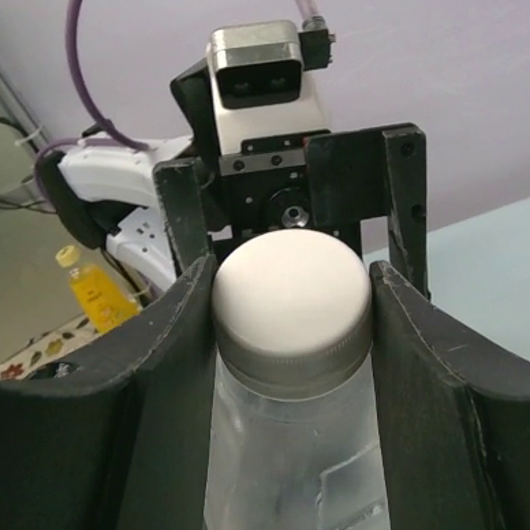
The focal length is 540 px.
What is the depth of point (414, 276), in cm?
26.5
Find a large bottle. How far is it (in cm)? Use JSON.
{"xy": [297, 465], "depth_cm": 15.3}
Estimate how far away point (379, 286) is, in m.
0.128
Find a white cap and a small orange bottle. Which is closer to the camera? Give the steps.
White cap: pixel (293, 290), depth ≈ 13.1 cm
Small orange bottle: pixel (99, 294), depth ≈ 79.5 cm
Depths: 13.1 < 79.5
Answer: white cap
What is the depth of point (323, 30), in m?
0.262
